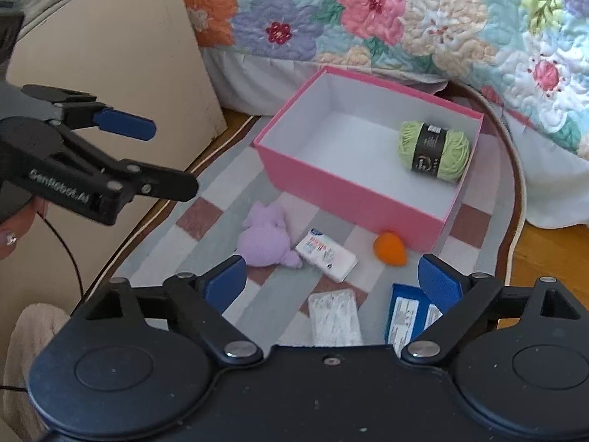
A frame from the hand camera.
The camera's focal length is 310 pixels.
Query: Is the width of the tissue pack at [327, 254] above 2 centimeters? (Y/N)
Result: Y
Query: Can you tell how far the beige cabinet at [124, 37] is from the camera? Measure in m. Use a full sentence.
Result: The camera is separated from the beige cabinet at [124, 37] by 0.329 meters.
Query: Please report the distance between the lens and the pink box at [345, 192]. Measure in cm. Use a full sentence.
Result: From where the picture was taken, the pink box at [345, 192] is about 39.5 centimeters away.
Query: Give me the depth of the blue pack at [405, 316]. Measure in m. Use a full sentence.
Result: The camera is separated from the blue pack at [405, 316] by 0.359 meters.
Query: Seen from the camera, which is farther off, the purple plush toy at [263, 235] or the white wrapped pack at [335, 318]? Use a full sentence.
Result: Comparing the purple plush toy at [263, 235] with the white wrapped pack at [335, 318], the object at greater depth is the purple plush toy.
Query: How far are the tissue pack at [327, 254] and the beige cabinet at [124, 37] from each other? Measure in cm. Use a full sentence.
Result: As the crow flies, the tissue pack at [327, 254] to the beige cabinet at [124, 37] is 42.9 centimeters.
